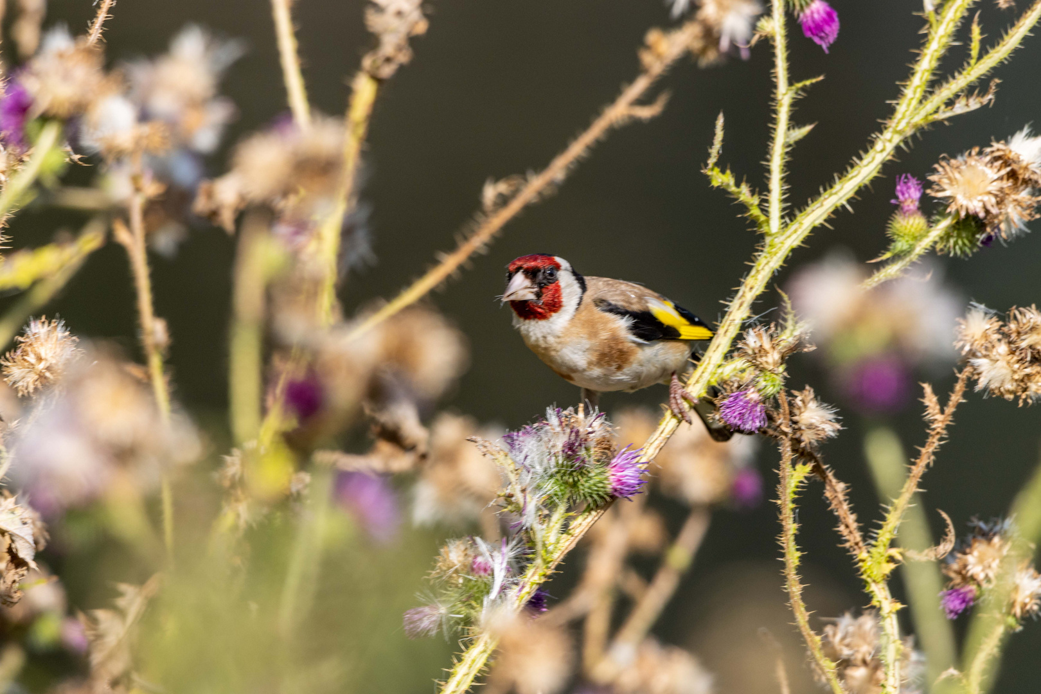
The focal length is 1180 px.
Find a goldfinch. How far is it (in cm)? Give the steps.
Location: (605, 331)
Edge pixels: (507, 279), (730, 431)
Size in the image = sqrt((730 - 507)^2 + (431 - 279)^2) = 270 px
Physical size ≈ 11.0 cm
Depth = focal length * physical size / size in the image = 1180 * 11.0 / 270 = 48.1 cm
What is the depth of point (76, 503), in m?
0.361
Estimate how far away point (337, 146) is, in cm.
42.2
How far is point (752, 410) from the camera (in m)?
0.336
